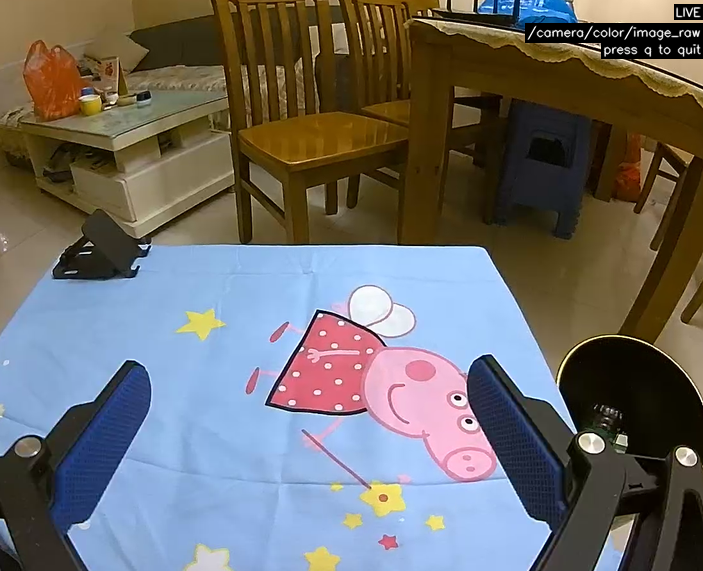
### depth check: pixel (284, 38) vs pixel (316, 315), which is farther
pixel (284, 38)

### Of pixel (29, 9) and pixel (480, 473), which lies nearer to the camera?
pixel (480, 473)

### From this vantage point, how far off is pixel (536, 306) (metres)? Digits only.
1.168

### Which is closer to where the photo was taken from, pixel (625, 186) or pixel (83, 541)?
pixel (83, 541)

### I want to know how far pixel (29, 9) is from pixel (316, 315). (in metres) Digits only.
3.560

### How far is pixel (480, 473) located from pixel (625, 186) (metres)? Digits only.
2.165

